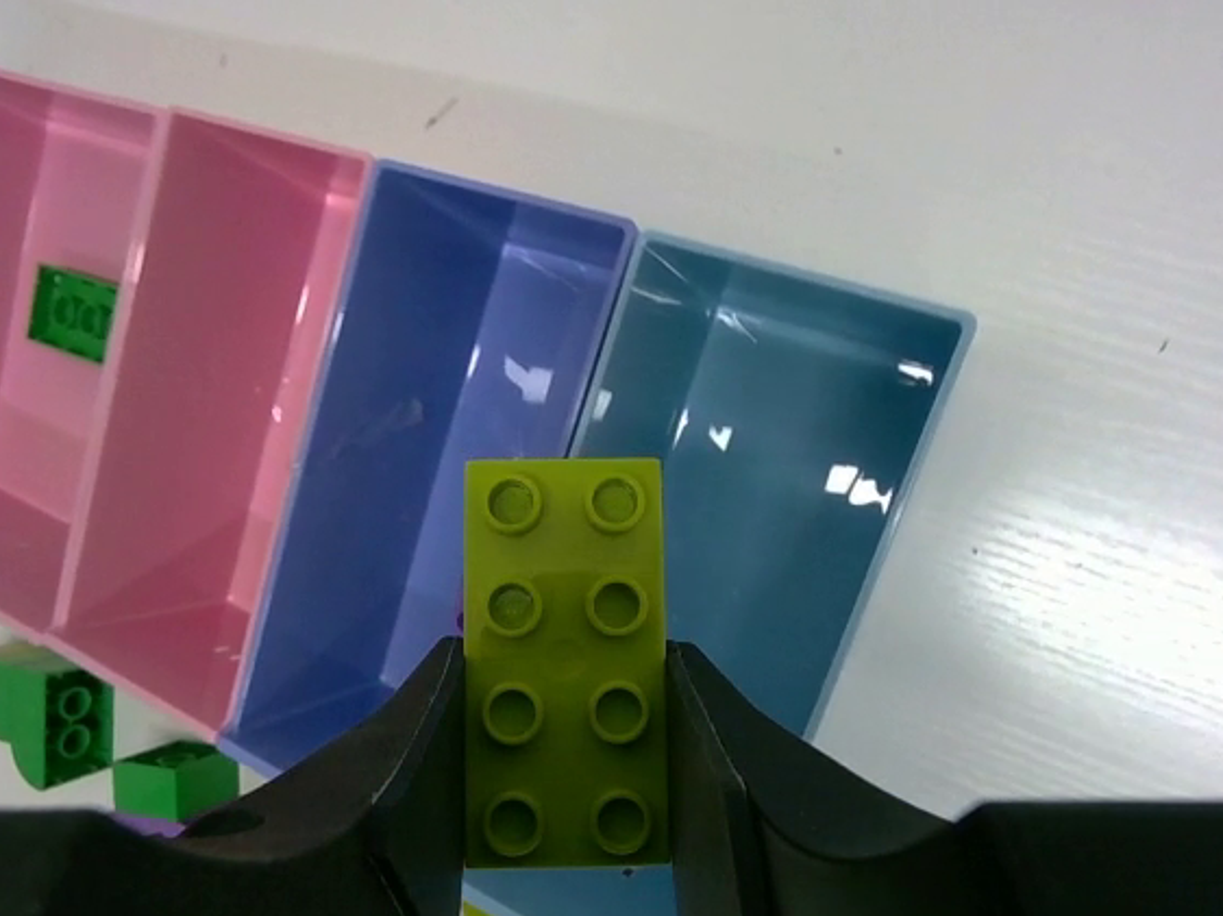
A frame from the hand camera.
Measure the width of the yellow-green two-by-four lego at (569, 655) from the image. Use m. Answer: Close to 0.030m.
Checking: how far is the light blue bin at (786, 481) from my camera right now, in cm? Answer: About 24.8cm.
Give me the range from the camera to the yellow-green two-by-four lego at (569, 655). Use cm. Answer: About 13.1cm from the camera.
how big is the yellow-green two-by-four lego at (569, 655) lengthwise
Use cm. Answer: Around 6.2cm long.
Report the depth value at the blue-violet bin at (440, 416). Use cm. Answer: Looks like 28.0cm.
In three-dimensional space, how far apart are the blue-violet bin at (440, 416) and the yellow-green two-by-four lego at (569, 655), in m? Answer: 0.165m
